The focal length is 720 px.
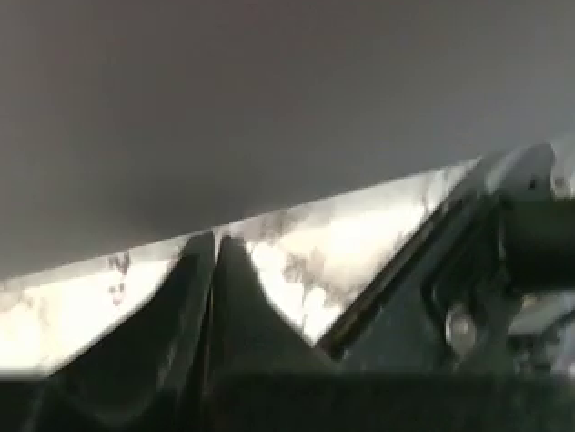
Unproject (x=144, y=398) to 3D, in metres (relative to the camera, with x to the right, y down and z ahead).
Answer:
(-0.014, 0.018, 0.070)

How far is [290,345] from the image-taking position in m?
0.090

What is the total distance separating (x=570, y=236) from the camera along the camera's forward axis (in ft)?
1.447

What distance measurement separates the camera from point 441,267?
0.438 metres

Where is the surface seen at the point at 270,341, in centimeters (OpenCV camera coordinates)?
(-0.2, 1.6, 9.1)

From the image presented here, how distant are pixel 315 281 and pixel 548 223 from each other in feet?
0.571

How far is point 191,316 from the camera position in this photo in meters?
0.100

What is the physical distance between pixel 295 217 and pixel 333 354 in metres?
0.073

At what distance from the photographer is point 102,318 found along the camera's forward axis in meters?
0.278

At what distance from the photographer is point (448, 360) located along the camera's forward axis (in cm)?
43.8

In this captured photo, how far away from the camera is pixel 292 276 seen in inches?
13.93

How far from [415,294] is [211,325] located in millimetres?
337

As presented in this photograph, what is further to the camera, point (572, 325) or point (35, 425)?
point (572, 325)

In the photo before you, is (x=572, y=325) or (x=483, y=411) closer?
(x=483, y=411)

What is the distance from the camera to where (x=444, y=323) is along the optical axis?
43.6cm

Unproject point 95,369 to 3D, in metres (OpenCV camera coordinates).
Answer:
(-0.022, 0.017, 0.080)

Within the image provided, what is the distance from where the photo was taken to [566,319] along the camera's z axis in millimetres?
521

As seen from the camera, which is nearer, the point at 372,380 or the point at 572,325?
the point at 372,380

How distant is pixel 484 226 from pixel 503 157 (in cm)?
6.6
